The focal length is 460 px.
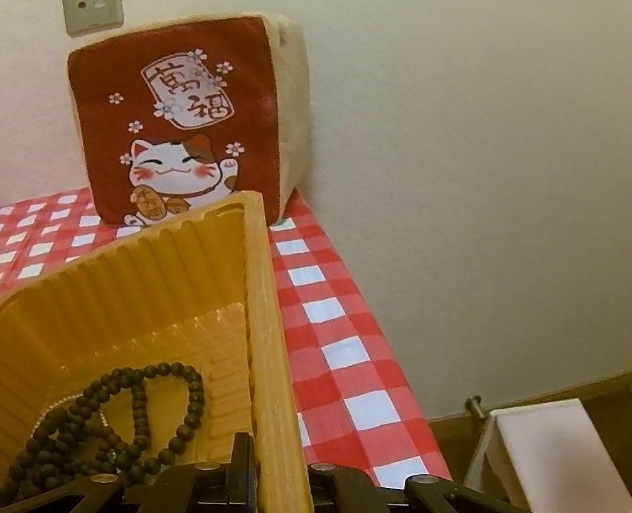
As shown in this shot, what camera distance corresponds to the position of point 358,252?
846 mm

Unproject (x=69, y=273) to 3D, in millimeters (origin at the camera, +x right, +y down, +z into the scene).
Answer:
(-169, 7, 295)

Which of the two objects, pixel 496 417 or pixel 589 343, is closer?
pixel 496 417

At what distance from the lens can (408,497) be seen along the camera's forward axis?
0.268 feet

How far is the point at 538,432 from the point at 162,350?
782 mm

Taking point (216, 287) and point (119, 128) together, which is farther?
point (119, 128)

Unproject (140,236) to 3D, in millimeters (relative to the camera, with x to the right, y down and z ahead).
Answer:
(-115, -16, 299)

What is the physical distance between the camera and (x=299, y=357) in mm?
318

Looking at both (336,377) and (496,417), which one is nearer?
(336,377)

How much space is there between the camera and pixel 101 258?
29.7cm

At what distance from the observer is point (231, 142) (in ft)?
1.541

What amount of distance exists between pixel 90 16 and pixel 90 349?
0.524 meters

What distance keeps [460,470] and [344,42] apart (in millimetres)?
982

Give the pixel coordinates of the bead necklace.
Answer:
[137, 420]

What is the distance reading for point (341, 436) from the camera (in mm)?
254

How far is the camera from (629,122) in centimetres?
83.7

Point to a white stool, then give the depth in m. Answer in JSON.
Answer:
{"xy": [558, 463], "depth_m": 0.731}

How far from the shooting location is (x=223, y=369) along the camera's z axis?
9.97 inches

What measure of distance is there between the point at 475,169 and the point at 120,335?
0.702 meters
